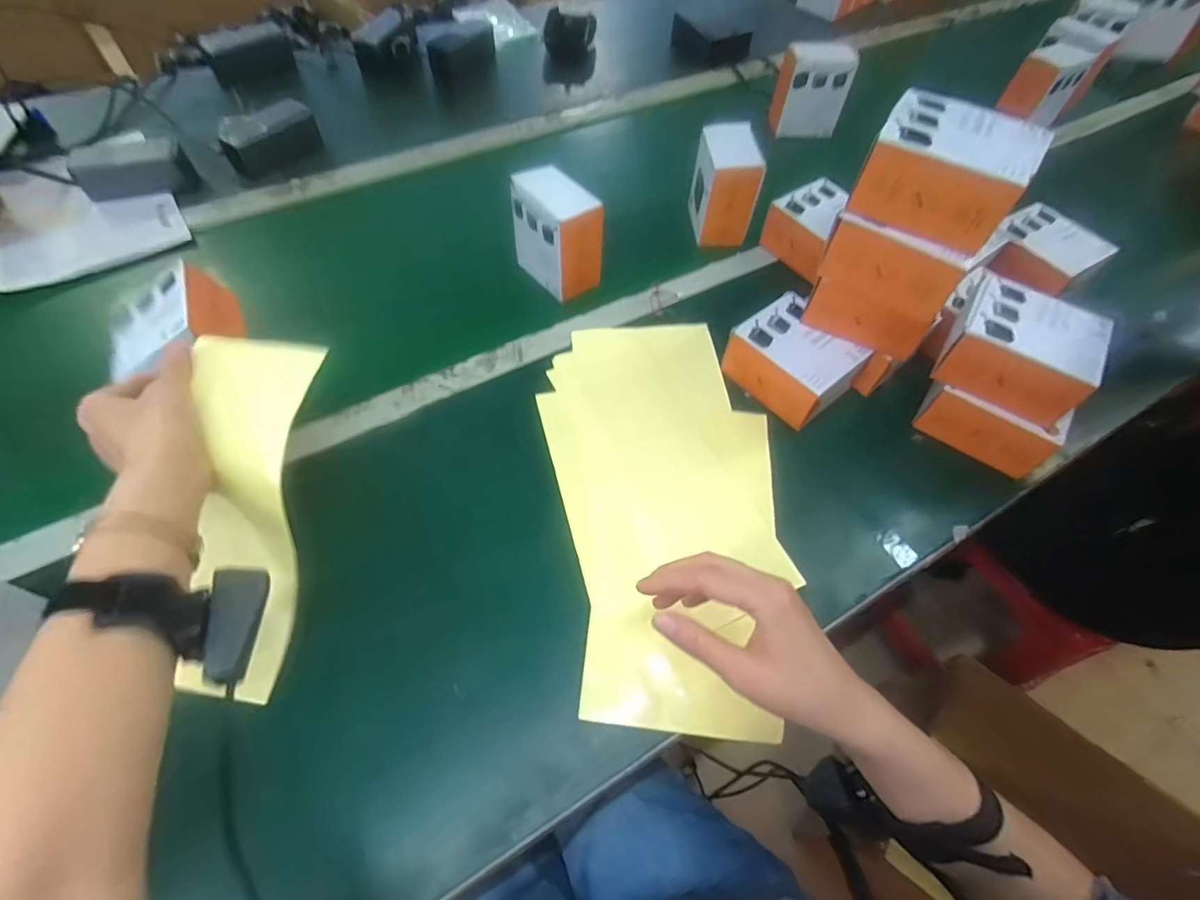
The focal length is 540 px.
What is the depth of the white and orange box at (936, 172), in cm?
43.5
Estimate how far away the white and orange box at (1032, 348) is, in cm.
50.8
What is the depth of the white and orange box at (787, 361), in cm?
58.3
